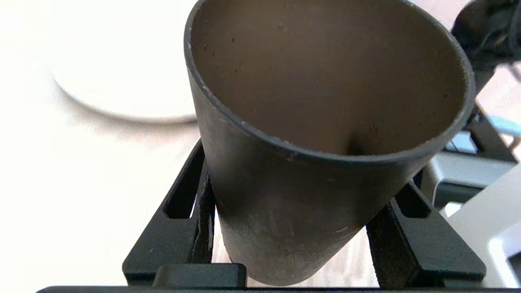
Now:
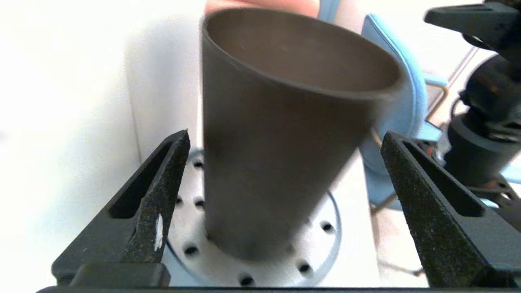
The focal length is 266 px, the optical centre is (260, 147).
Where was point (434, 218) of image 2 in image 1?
on the gripper
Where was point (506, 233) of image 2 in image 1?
on the gripper
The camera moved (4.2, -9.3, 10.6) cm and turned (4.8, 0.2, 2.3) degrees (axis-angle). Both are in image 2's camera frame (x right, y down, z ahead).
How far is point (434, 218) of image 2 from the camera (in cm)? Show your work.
Same point in image 1: it moves with the camera, so can't triangulate
Depth ≈ 8.9 cm
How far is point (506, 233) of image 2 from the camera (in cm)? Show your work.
Same point in image 1: it moves with the camera, so can't triangulate
Depth ≈ 7.5 cm
